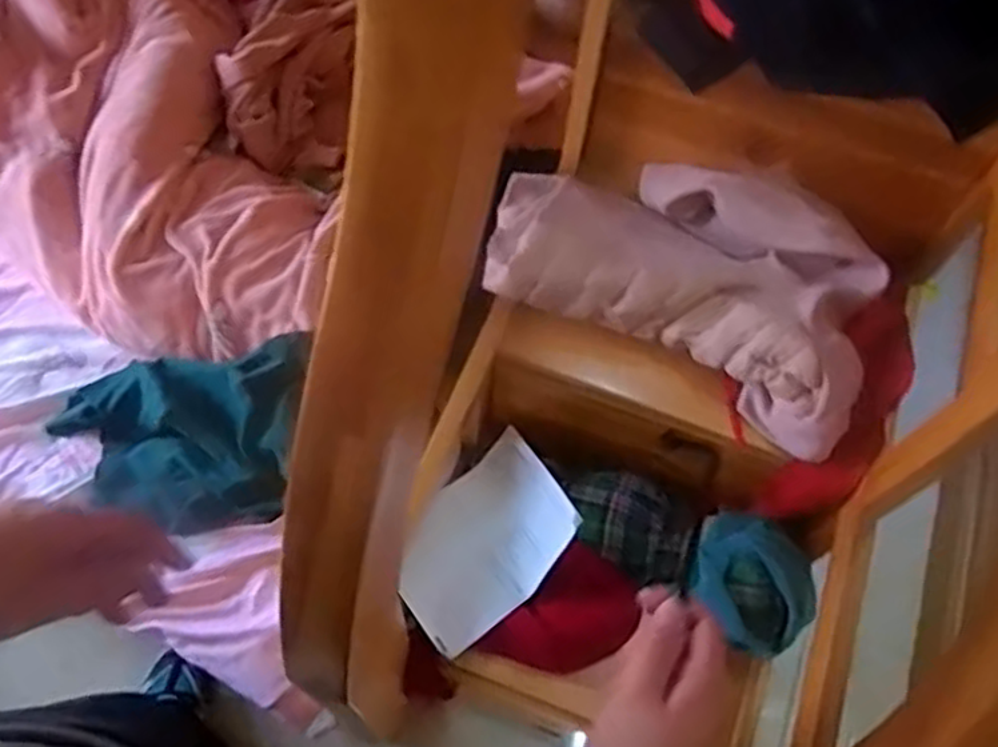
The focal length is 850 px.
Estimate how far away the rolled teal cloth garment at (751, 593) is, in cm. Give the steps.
Opposite edges: (754, 514), (754, 656)
True size ≈ 18.9 cm
Apparent size = 656 - 514 = 142 px
Distance = focal length × true size / apparent size = 850 × 18.9 / 142 = 113.1 cm
